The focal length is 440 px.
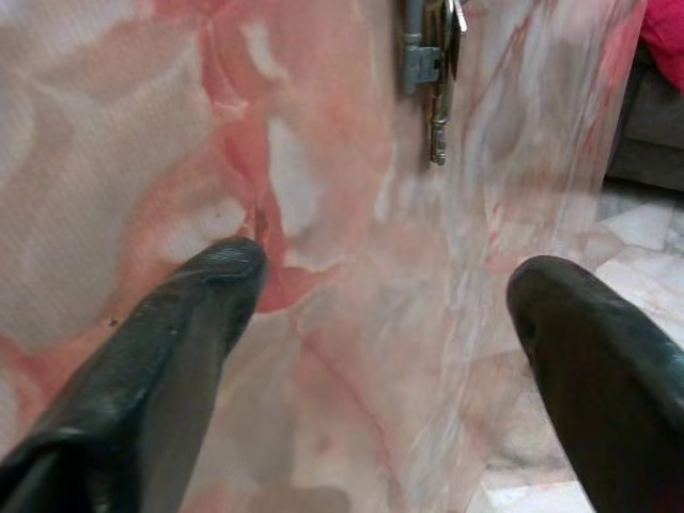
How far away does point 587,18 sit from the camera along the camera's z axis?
32.2 cm

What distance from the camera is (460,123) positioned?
0.192 metres

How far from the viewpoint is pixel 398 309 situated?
0.194 m

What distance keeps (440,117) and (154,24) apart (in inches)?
4.41

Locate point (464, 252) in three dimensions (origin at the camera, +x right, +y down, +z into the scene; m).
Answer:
(0.067, -0.001, 0.244)

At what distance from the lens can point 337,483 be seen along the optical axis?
0.196 meters

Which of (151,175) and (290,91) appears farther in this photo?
(290,91)

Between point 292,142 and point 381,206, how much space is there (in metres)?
0.053

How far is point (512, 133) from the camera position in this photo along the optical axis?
252 millimetres

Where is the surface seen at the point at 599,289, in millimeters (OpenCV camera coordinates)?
(46, 6, 78)

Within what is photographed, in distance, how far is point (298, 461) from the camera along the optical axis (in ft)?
0.529

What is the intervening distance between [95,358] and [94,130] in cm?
3.9

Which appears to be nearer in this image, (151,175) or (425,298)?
(151,175)

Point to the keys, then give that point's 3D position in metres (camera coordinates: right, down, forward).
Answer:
(431, 65), at (0.029, -0.065, 0.148)

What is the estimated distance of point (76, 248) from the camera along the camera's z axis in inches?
3.03

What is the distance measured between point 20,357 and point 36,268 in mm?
16

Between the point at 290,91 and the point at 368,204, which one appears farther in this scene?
the point at 368,204

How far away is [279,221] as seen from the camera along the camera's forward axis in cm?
11.9
